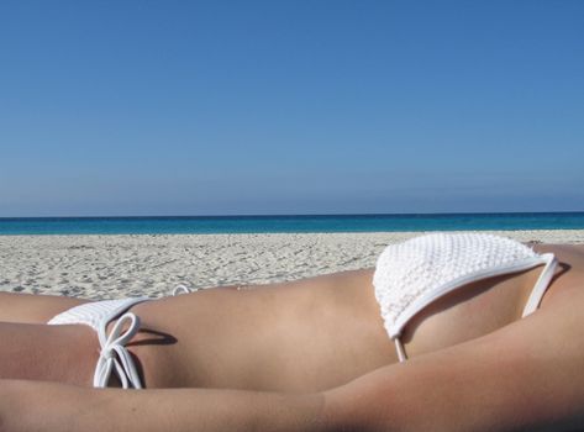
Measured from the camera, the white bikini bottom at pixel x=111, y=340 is 1.3 m away.
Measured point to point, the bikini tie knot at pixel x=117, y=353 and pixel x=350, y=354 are 0.3 m apart.
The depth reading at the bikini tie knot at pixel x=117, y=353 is 1.3 m.
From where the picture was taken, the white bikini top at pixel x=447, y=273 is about 1.3 m away.
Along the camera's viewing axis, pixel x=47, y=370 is 1.3 m out.
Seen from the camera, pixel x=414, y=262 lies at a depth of 1.3 m.
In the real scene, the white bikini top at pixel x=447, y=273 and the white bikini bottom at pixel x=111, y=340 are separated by 0.4 m, point to point.
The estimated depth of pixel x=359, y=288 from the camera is 1.4 m.
